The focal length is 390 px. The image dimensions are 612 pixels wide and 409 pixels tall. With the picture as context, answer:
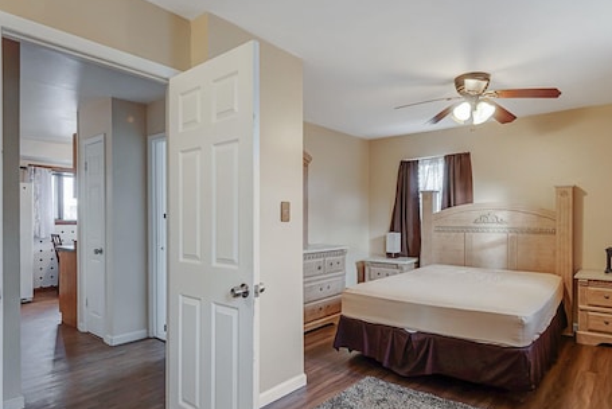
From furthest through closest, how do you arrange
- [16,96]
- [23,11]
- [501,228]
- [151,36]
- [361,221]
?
[361,221], [501,228], [16,96], [151,36], [23,11]

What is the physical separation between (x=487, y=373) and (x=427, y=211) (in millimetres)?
2846

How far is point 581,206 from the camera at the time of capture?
406cm

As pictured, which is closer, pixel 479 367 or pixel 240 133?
pixel 240 133

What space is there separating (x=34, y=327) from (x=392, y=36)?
5018 millimetres

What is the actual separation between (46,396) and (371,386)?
238 cm

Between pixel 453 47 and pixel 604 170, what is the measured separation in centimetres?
264

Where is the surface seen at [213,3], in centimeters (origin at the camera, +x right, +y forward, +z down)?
(-51, 231, -114)

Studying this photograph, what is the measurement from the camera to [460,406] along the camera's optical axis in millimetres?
2477

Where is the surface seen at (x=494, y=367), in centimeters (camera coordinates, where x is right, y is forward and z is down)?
(134, 257, 116)

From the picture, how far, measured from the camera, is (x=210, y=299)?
2.06 meters

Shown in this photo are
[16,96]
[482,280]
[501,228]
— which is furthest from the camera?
[501,228]

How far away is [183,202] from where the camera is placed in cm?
227

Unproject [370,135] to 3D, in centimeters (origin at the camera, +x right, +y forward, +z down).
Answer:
(100, 577, -104)

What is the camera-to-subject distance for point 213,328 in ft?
6.66

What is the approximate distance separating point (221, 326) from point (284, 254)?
96cm

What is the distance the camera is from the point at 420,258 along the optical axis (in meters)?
5.26

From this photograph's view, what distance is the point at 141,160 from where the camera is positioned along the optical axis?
439 centimetres

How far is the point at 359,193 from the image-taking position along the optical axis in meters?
5.94

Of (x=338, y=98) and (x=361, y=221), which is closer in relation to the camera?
(x=338, y=98)

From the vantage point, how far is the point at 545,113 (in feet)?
14.3

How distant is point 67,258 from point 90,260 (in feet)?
2.75

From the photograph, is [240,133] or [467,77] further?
[467,77]
